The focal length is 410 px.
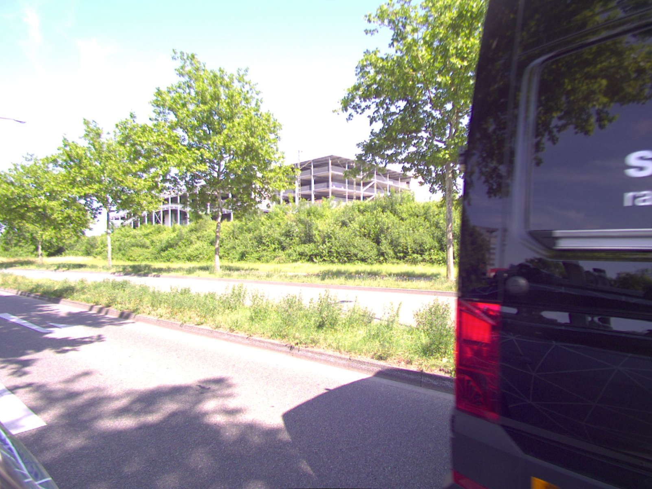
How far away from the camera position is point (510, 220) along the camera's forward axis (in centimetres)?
144

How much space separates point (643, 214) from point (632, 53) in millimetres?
484

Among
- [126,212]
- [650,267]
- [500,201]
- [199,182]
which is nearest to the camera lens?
[650,267]

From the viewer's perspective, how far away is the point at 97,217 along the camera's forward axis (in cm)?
3728

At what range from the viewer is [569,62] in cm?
121

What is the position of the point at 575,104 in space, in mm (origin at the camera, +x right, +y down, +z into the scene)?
(735, -401, 1186)

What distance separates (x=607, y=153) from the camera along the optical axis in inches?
49.3

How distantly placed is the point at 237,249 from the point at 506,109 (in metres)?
41.6

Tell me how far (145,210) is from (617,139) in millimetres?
37994

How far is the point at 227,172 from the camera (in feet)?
80.1

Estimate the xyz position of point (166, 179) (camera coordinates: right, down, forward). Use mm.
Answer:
(-10369, -4116, 26642)

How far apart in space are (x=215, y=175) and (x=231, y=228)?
25.7 meters

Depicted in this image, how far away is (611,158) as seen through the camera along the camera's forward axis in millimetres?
1109

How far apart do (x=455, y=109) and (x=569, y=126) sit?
1.33ft

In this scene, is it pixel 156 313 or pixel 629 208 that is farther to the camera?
pixel 156 313

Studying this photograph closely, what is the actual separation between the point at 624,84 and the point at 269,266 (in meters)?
34.9

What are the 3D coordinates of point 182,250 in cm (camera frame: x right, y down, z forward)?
(-1731, 64, 4935)

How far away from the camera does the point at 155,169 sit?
24935 millimetres

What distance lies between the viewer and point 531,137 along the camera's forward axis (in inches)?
50.6

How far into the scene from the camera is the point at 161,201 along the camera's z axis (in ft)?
123

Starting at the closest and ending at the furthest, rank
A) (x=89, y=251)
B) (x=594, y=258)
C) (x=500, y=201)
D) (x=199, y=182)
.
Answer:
(x=594, y=258) < (x=500, y=201) < (x=199, y=182) < (x=89, y=251)

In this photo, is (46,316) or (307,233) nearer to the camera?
(46,316)

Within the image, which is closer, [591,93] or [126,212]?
[591,93]
